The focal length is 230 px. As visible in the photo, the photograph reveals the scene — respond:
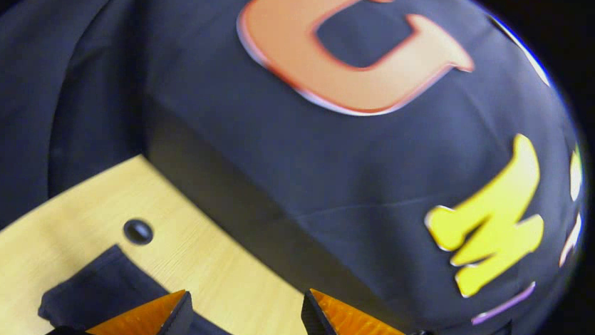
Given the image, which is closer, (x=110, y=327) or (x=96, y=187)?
(x=110, y=327)

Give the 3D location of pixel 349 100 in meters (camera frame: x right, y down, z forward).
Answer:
(0.076, -0.109, 0.310)

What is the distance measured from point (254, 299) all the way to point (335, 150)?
1.211 ft

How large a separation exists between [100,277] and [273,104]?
15.48 inches

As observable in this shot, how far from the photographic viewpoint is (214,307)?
0.32 m

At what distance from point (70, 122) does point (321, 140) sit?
0.57 metres

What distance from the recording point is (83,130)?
368 mm

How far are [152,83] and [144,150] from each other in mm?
190

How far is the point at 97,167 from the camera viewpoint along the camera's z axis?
16.44 inches

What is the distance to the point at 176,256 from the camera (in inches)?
13.46

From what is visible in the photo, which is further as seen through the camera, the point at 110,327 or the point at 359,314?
the point at 359,314

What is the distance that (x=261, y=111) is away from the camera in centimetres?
32.7

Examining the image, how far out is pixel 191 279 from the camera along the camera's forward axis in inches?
12.92

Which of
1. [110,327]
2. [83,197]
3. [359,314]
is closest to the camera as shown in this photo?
[110,327]

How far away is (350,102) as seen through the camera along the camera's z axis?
0.31m

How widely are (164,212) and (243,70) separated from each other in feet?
1.11

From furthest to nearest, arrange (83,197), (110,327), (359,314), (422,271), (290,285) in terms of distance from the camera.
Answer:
(290,285) > (422,271) > (83,197) > (359,314) > (110,327)

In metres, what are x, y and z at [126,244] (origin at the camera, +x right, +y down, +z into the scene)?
(-0.283, 0.136, 0.281)

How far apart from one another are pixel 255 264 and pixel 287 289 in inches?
4.46

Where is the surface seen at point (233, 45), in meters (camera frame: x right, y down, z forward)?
(-0.083, -0.214, 0.291)

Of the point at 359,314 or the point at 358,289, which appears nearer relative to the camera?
the point at 359,314

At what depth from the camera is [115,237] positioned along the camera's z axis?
273 millimetres

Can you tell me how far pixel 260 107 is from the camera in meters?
0.33
